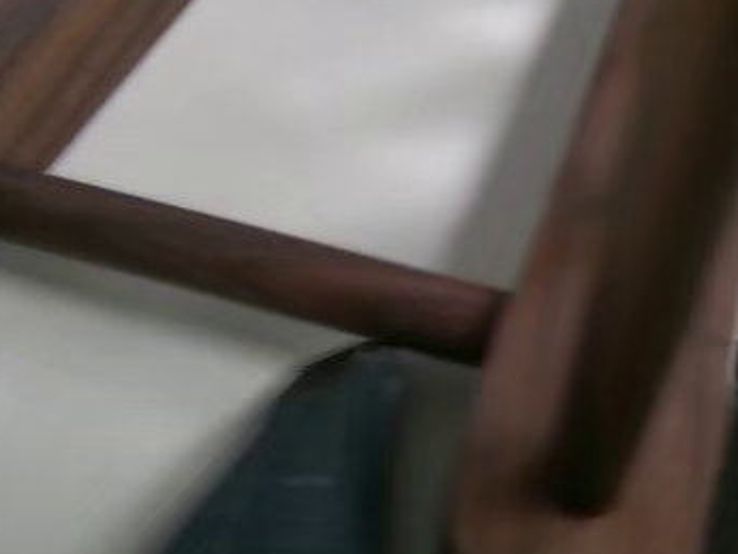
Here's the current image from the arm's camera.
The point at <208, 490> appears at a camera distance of 7.4cm.
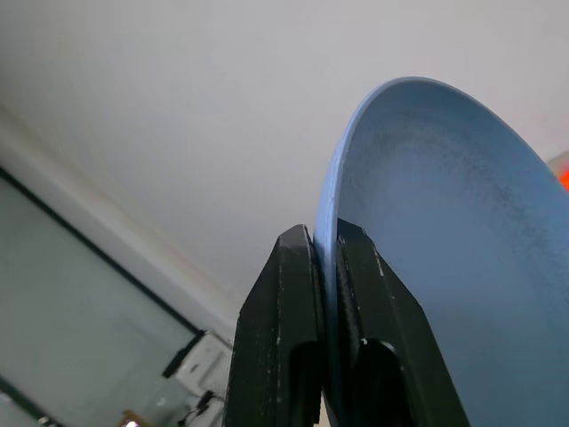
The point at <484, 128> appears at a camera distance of 17.8cm.
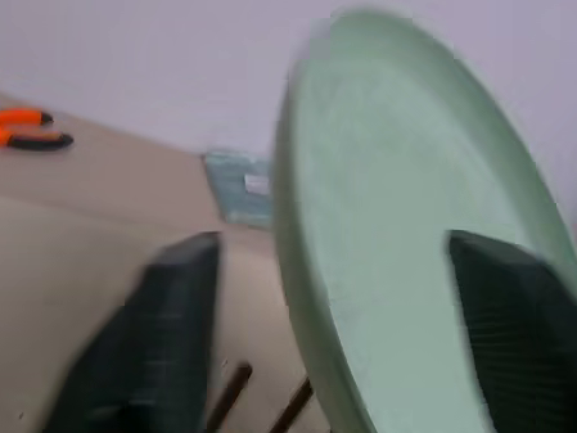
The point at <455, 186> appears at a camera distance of 23.3cm.
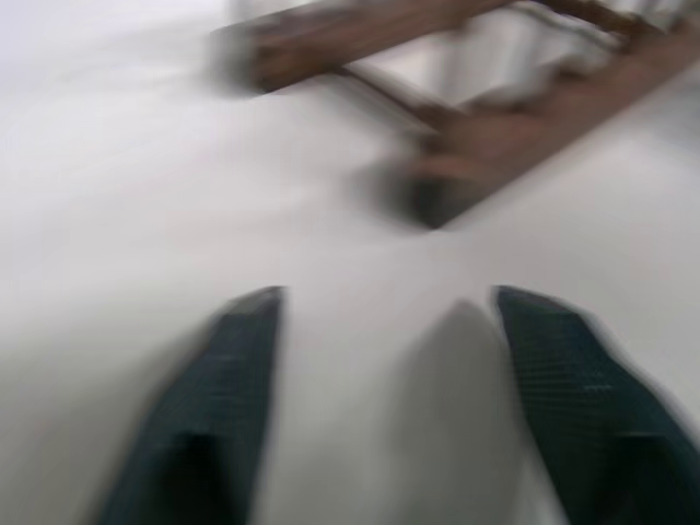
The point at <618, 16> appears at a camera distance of 20.6cm.
